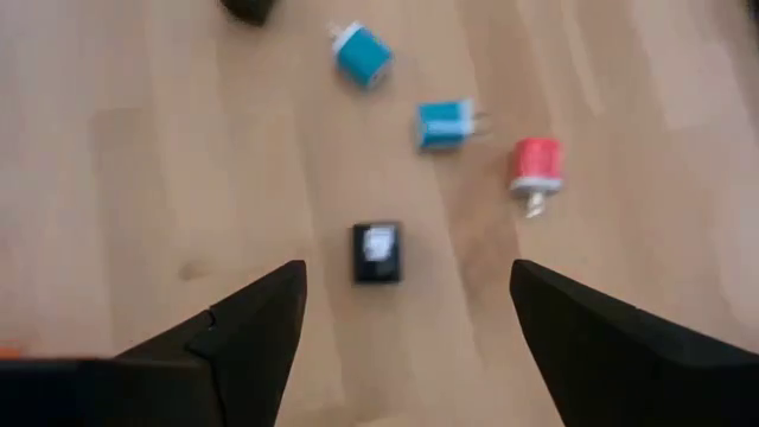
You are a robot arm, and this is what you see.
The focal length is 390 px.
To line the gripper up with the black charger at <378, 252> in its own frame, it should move 0.010 m to the left and 0.048 m down.
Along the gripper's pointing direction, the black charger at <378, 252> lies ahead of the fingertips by 0.110 m.
